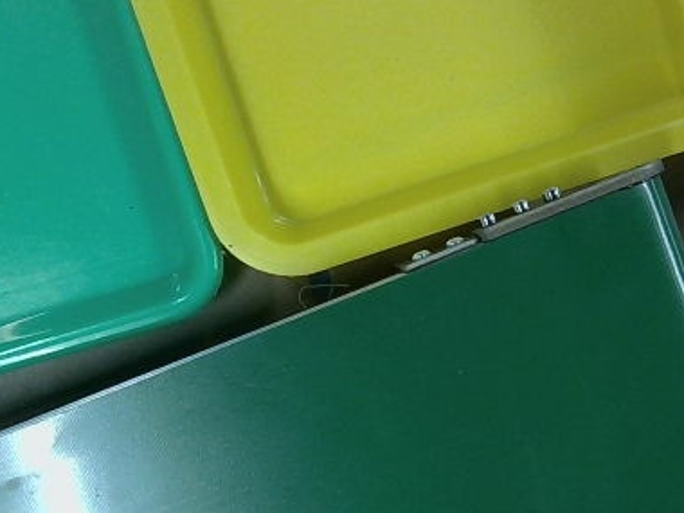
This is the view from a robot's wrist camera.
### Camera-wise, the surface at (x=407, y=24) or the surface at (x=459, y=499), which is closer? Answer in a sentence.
Comparing the surface at (x=407, y=24) and the surface at (x=459, y=499), the smaller distance from the camera belongs to the surface at (x=459, y=499).

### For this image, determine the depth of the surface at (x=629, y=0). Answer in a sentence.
From the look of it, the surface at (x=629, y=0) is 0.393 metres from the camera.

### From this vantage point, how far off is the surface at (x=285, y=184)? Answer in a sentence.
The surface at (x=285, y=184) sits 0.401 metres from the camera.

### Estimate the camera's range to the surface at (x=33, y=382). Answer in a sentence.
The camera sees the surface at (x=33, y=382) at a depth of 0.407 metres.

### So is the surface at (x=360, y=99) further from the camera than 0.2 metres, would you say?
Yep

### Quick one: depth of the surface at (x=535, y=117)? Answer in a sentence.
The camera sees the surface at (x=535, y=117) at a depth of 0.397 metres.

